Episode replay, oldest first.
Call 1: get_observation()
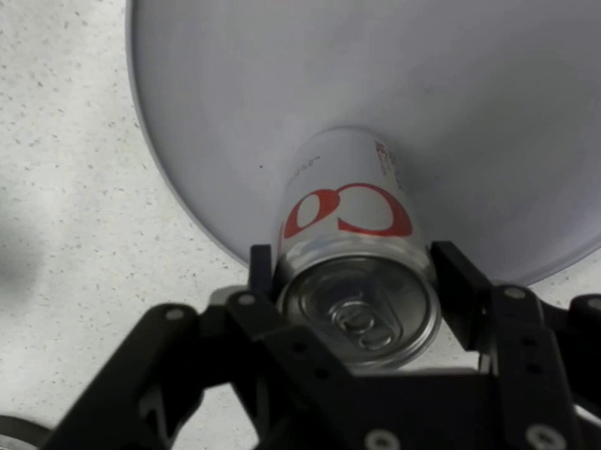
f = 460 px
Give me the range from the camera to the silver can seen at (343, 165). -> 0.189 metres
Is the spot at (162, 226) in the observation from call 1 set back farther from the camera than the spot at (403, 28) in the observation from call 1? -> yes
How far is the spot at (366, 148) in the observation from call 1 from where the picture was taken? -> 0.207 metres
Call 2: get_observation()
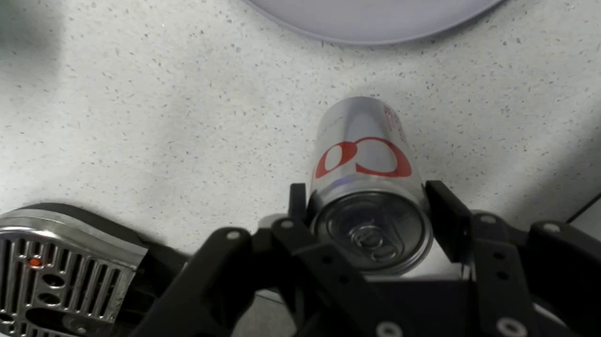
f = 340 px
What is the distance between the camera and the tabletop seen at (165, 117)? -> 0.275 metres
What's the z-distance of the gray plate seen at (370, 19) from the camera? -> 0.225 metres
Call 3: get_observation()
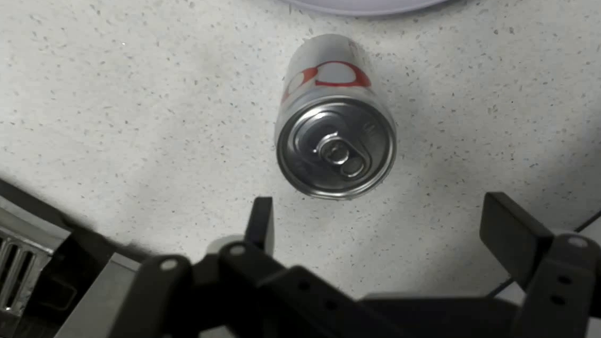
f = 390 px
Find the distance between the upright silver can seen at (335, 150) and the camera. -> 0.172 metres
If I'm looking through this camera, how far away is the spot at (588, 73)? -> 0.255 metres
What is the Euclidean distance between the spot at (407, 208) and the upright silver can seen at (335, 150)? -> 0.172 metres
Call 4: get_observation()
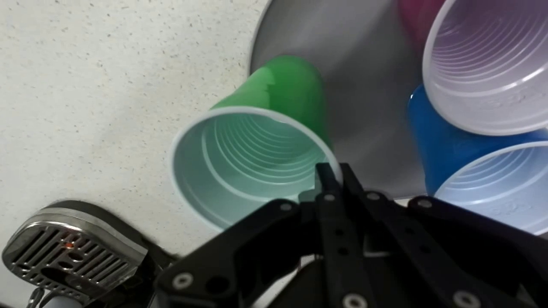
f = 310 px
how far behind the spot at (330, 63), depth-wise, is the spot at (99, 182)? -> 0.113 metres
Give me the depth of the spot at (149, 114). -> 0.315 metres
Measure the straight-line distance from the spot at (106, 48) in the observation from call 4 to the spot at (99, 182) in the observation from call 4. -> 0.179 metres
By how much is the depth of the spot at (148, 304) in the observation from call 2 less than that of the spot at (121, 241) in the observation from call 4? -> 0.056 metres
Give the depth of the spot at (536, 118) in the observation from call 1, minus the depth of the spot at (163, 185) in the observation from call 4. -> -0.151 metres
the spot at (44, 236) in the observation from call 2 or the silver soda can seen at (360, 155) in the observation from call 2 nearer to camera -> the silver soda can seen at (360, 155) in the observation from call 2
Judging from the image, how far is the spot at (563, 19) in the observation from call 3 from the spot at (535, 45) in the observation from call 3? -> 0.020 metres
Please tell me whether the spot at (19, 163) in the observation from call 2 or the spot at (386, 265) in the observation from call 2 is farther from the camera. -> the spot at (19, 163) in the observation from call 2
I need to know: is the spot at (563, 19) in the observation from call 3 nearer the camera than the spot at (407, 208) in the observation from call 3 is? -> yes
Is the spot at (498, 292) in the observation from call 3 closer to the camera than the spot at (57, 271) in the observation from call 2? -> no
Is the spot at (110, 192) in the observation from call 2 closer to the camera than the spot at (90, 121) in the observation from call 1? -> no
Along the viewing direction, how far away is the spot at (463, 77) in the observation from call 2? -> 0.259 metres
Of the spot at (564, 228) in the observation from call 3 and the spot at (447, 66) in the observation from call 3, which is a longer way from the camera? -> the spot at (564, 228) in the observation from call 3
